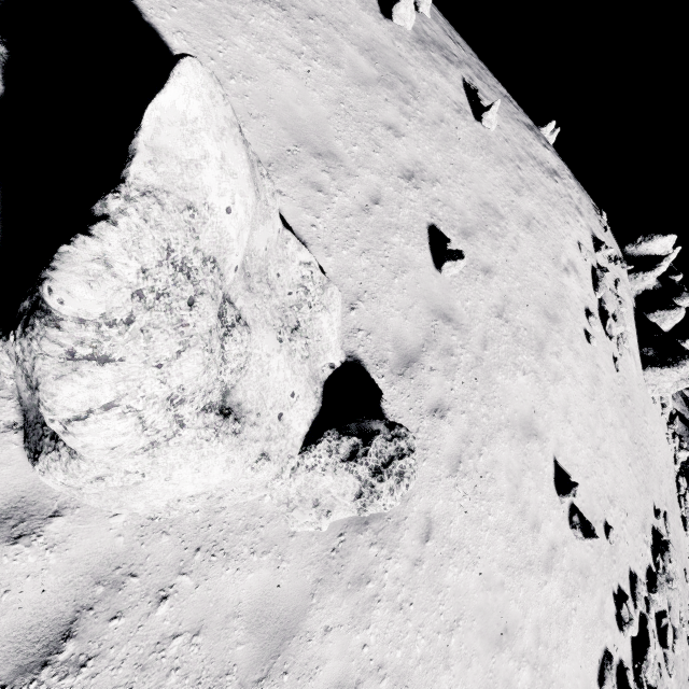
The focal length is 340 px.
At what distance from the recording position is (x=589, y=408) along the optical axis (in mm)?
11773

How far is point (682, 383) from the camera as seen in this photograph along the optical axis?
19391 mm

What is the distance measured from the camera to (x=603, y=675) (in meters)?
8.45

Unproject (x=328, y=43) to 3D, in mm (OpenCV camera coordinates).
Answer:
(-319, -6152, 7043)

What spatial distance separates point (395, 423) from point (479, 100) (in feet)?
38.7

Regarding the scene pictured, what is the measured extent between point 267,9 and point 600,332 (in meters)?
15.6

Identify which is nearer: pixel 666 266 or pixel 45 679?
pixel 45 679

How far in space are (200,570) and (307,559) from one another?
1.32 m

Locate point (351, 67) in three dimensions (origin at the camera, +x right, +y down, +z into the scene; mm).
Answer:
(148, -5872, 7297)

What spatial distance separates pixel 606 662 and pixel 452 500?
7.41 meters

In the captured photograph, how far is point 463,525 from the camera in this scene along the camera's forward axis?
6.30m

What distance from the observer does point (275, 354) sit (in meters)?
3.85

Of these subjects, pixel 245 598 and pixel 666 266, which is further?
pixel 666 266

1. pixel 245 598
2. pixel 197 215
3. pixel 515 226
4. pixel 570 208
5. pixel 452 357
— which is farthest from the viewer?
pixel 570 208

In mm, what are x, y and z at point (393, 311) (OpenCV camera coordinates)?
(908, -608, 6383)

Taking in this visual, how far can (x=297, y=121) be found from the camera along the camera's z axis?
5.97 meters

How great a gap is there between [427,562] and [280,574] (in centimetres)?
269

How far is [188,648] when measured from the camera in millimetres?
3400

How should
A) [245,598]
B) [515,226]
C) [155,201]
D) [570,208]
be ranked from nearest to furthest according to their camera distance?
[155,201]
[245,598]
[515,226]
[570,208]

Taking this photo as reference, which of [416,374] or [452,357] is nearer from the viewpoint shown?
[416,374]

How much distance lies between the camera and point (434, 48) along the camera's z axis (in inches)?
405

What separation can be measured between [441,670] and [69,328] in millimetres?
6783

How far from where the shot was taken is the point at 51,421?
2.15 meters
